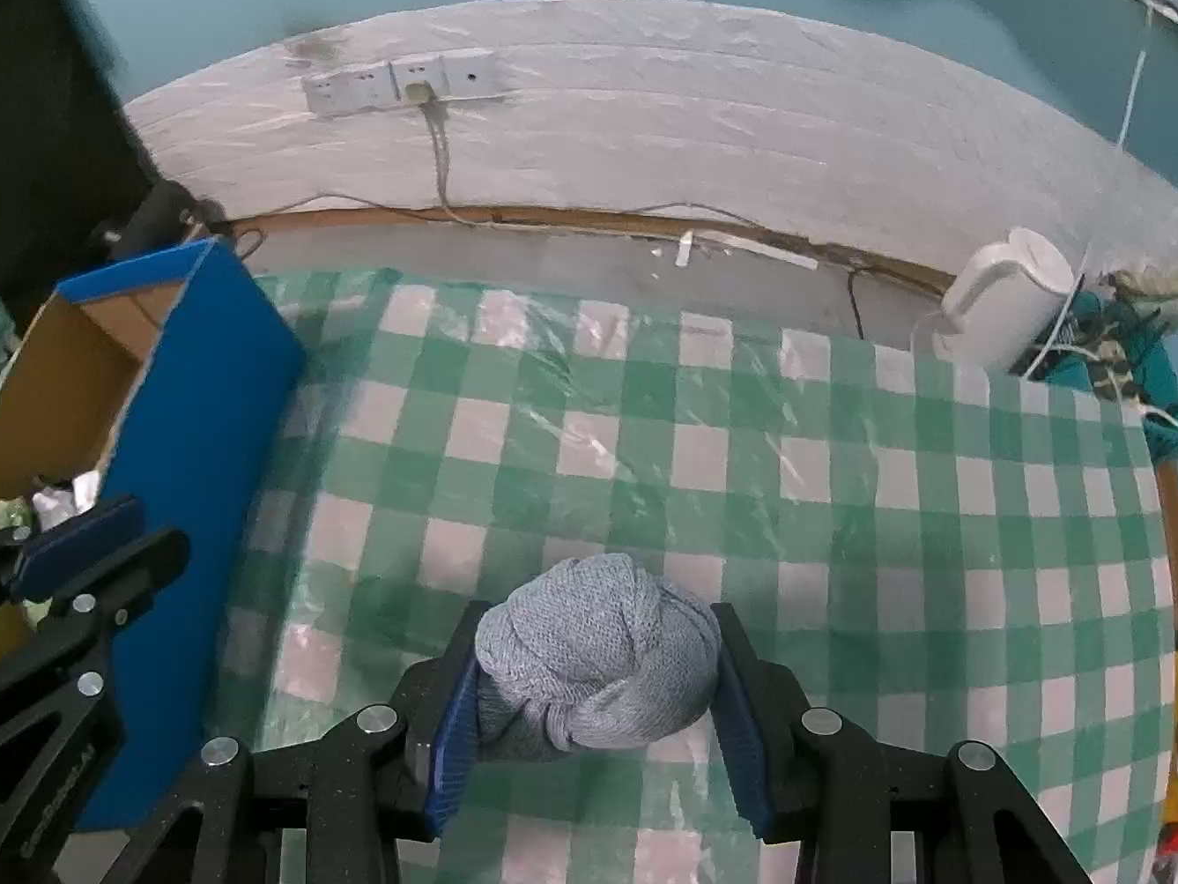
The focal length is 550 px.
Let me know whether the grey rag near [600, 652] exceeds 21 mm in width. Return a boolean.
True
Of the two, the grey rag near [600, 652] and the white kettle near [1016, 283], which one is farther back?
white kettle
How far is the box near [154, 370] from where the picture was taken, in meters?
0.184
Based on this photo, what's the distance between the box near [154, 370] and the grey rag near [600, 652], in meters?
0.238
